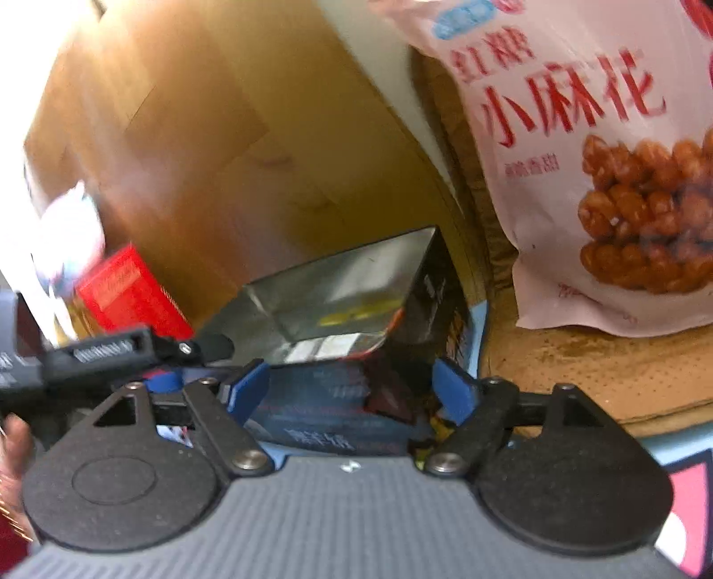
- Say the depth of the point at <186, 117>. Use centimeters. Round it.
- 27 centimetres
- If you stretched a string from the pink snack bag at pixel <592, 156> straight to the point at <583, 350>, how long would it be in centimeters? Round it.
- 11 centimetres
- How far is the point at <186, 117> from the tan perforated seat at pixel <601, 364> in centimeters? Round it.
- 39 centimetres
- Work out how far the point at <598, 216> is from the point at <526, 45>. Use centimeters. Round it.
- 9 centimetres
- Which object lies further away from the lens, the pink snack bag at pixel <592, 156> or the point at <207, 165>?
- the point at <207, 165>
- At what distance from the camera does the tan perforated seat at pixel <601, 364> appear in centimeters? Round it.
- 14 centimetres
